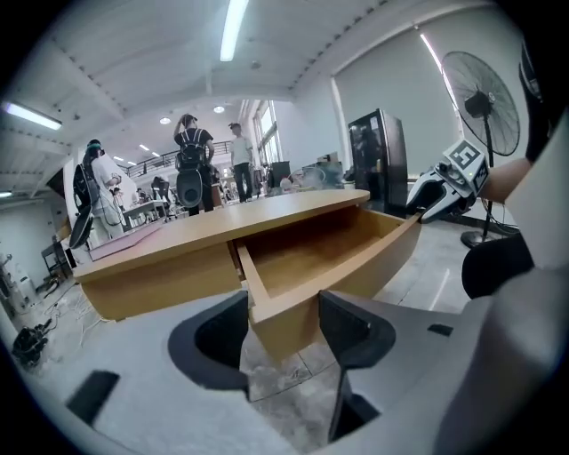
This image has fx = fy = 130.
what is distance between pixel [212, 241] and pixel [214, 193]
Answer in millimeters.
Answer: Close to 2350 millimeters.
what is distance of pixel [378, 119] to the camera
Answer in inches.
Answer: Its depth is about 31.1 inches.
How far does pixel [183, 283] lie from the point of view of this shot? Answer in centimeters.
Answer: Roughly 19.9 centimeters from the viewpoint.
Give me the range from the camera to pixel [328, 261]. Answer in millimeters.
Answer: Its depth is about 268 millimeters.
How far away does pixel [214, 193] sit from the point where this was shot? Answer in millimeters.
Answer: About 2178 millimeters from the camera.
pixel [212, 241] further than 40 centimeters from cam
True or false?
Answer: false
